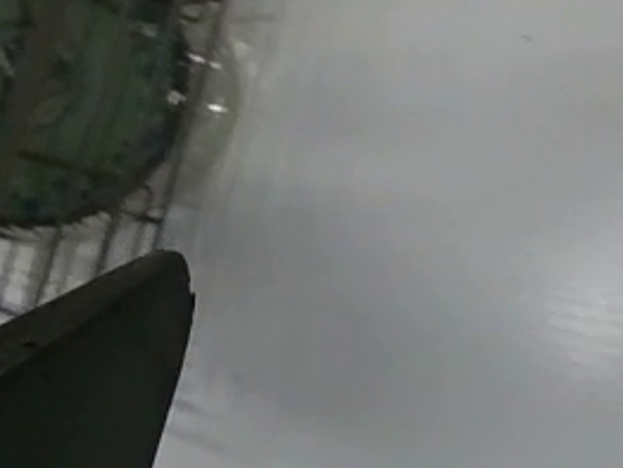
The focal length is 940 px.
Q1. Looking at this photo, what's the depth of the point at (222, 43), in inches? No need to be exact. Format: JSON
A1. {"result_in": 19}

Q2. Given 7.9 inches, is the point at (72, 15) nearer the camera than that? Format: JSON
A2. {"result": false}

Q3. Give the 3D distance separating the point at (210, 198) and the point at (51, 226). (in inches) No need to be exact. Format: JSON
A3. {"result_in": 3}

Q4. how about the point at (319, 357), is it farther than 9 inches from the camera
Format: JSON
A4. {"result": true}

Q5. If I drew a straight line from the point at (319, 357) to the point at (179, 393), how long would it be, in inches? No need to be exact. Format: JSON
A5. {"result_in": 4}

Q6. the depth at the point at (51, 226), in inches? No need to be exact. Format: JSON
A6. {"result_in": 19}

